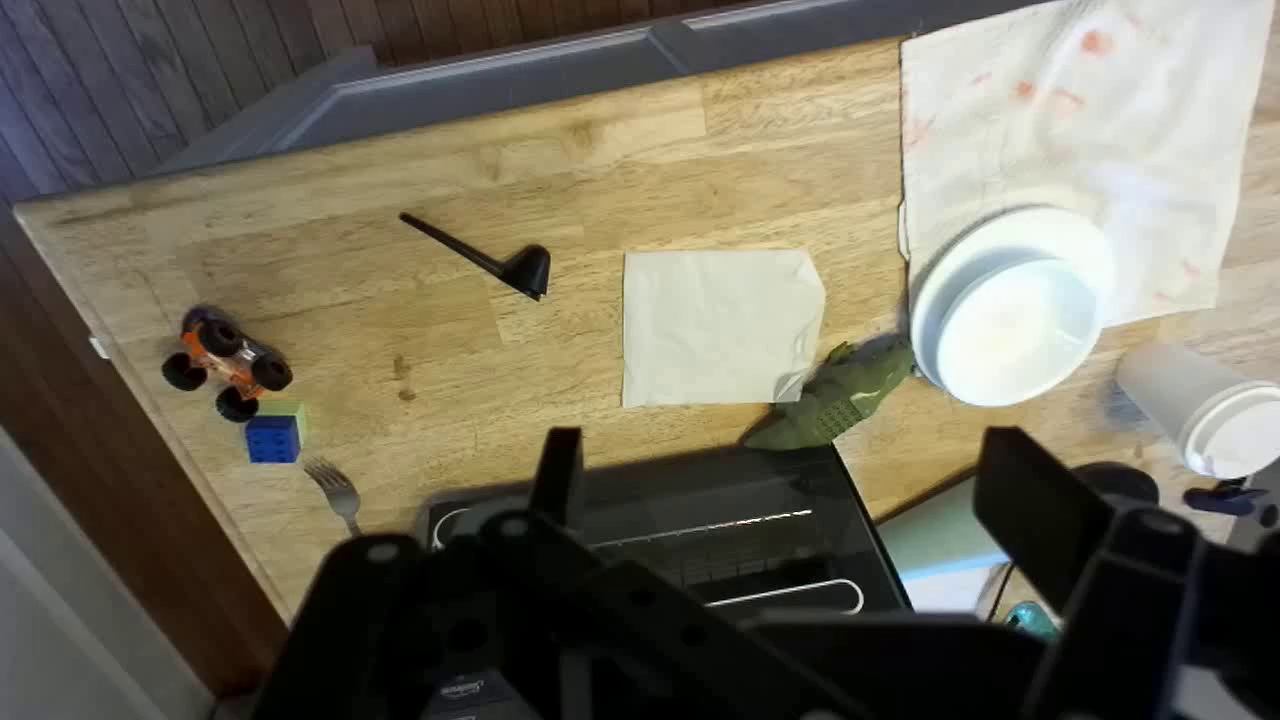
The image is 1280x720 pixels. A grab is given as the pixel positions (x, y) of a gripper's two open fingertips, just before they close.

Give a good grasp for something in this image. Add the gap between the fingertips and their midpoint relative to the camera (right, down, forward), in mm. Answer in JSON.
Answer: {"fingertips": [[209, 392], [298, 349]], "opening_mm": 81, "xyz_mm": [-298, 5, 558]}

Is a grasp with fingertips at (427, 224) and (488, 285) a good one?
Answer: No

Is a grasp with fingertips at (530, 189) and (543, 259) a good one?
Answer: No

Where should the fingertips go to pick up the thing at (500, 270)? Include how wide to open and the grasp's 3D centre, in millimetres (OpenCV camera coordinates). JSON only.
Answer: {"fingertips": [[520, 308], [538, 222]], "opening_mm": 71, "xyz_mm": [-87, -73, 544]}

